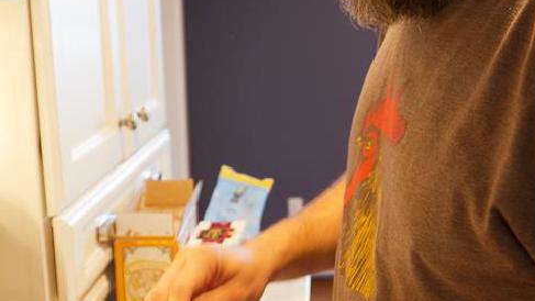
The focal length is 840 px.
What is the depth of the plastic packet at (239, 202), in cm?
175.5
